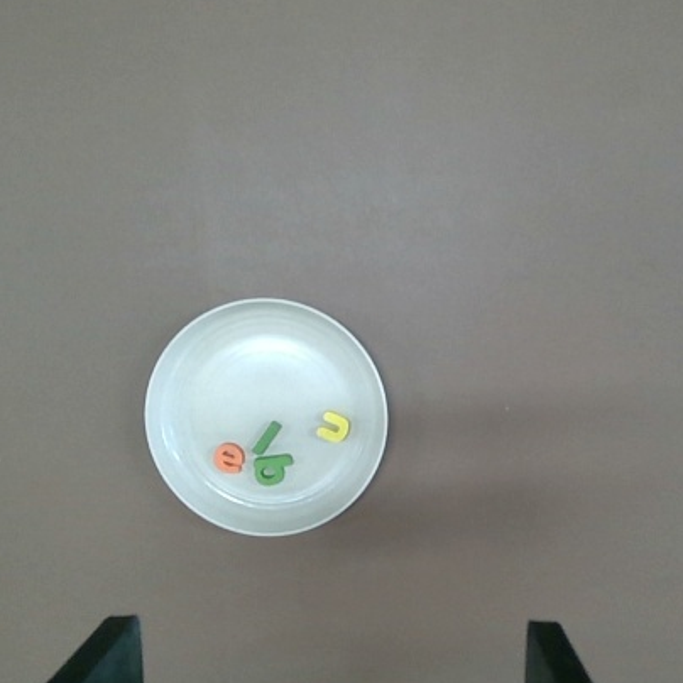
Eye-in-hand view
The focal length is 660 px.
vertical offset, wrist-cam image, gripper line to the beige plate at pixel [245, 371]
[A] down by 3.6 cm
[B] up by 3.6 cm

B

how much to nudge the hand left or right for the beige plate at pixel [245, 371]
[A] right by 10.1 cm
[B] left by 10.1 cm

B

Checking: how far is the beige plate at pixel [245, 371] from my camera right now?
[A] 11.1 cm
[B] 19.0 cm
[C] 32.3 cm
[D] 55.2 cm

D

